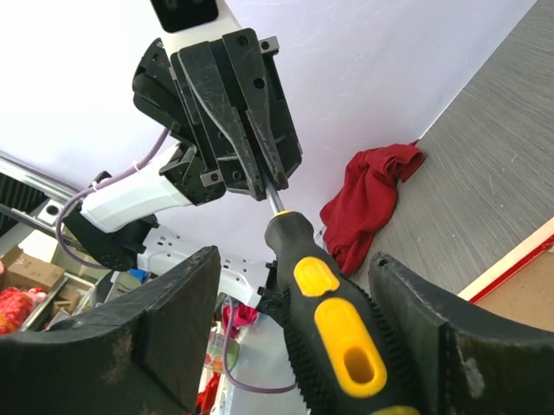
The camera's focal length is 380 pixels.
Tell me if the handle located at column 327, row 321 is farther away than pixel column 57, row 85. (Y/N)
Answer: N
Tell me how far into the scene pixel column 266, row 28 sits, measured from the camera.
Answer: 69.3 cm
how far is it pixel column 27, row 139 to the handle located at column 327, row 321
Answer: 93.0 cm
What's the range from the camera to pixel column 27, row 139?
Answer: 83.0 cm
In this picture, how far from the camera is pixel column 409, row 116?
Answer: 75.3 cm
